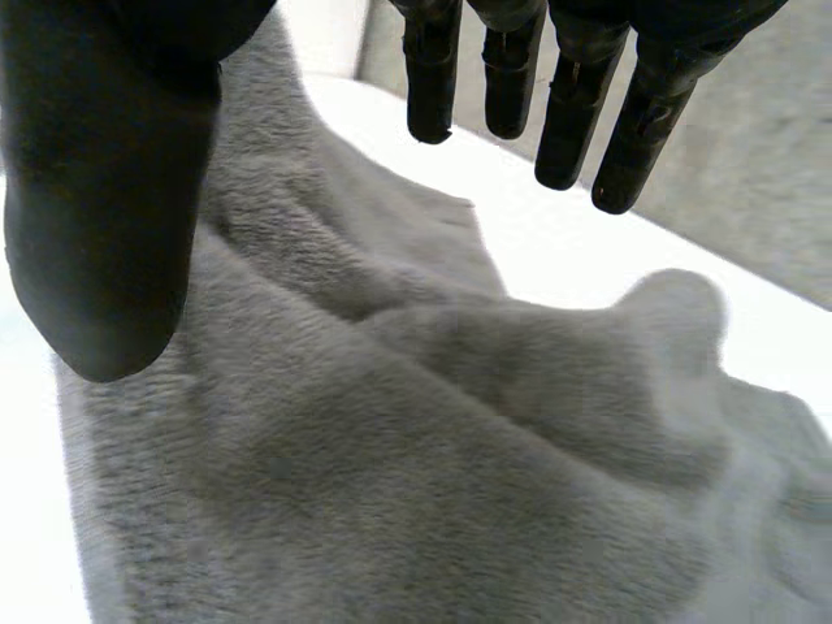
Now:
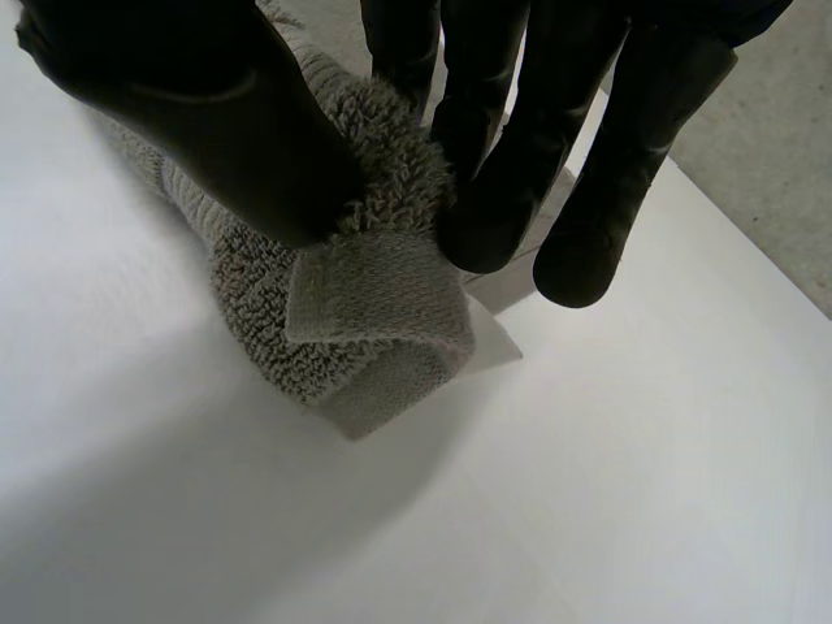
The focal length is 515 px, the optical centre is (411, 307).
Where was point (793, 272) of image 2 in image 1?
out of view
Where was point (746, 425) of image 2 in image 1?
out of view
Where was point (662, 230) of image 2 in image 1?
out of view
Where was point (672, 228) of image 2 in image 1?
out of view
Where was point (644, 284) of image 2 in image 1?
out of view
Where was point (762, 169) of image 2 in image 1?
out of view
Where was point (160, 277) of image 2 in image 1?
out of view
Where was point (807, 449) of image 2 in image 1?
out of view
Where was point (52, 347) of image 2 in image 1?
out of view
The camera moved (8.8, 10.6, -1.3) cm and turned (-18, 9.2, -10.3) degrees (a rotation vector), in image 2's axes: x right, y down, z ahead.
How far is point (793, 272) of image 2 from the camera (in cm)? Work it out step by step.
In image 1: out of view, so can't triangulate
Depth by eye ≈ 55.9 cm
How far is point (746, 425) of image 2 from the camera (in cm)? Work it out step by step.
In image 1: out of view, so can't triangulate
Depth by eye ≈ 31.4 cm
